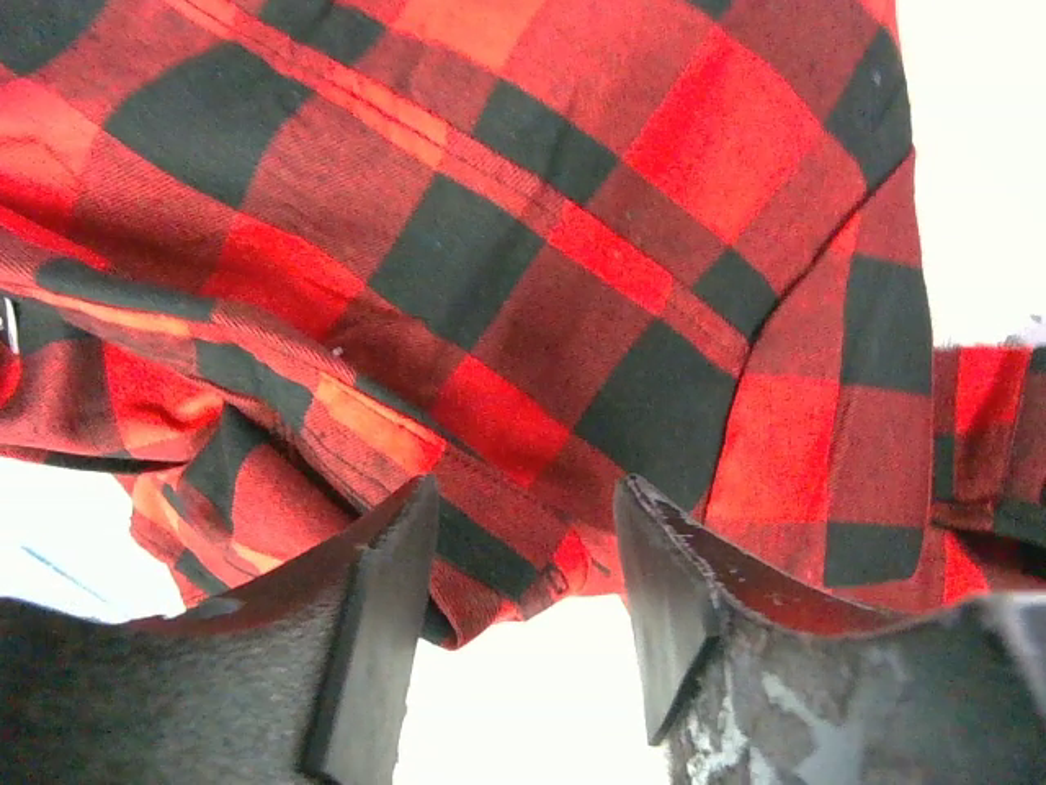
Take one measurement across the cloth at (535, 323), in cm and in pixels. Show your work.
Real span ≈ 27.4 cm
Opposite edges: (18, 323), (929, 323)
Span in the image = 929 - 18 = 911 px
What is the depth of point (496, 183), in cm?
16.4
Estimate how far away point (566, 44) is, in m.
0.154
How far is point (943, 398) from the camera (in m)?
0.219
